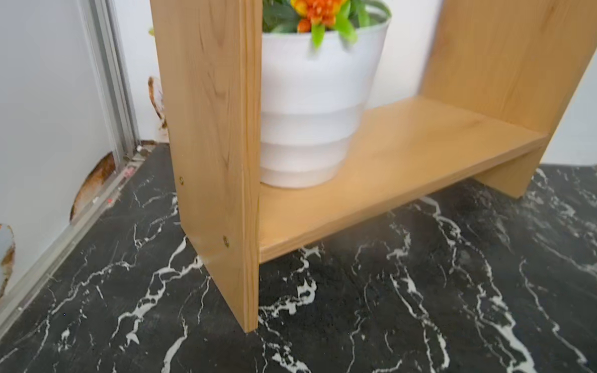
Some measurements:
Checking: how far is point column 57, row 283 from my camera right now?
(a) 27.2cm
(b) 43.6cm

a

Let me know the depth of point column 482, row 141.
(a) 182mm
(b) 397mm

b

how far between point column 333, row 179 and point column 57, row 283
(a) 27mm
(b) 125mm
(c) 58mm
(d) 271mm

d

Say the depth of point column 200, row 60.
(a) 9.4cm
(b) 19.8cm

b

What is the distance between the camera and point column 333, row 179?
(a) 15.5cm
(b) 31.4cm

b

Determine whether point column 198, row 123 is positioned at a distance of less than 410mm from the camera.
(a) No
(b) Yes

b

